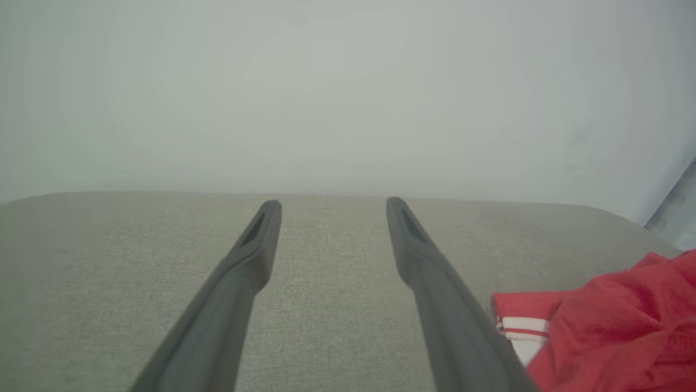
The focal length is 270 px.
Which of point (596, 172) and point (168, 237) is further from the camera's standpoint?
point (596, 172)

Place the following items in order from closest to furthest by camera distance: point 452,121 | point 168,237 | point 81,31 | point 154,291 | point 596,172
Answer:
point 154,291 → point 168,237 → point 81,31 → point 452,121 → point 596,172

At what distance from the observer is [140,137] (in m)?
0.505

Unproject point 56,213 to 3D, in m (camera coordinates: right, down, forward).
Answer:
(-0.370, 0.036, 0.321)

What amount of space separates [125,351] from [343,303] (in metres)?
0.168

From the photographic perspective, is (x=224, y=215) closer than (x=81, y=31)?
Yes

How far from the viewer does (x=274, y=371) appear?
0.609ft

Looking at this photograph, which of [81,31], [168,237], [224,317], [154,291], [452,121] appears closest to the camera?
[224,317]

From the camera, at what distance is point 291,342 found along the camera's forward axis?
20.6 cm

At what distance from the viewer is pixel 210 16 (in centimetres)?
43.8

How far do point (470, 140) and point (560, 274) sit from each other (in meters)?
0.382

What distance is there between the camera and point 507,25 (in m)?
0.529

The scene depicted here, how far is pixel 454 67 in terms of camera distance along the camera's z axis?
0.548m

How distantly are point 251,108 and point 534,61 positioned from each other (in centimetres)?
60.8

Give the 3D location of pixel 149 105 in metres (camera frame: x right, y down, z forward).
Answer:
(-0.364, -0.146, 0.483)

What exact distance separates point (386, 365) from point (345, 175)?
0.445 metres

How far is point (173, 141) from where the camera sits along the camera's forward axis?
519 millimetres

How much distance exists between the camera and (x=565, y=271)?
319 mm

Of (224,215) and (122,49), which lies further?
(122,49)

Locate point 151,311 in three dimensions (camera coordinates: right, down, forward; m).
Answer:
(-0.161, 0.104, 0.213)

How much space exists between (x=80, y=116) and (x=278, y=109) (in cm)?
36.0

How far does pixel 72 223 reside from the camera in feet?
1.000

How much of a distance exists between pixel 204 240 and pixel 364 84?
0.400 meters
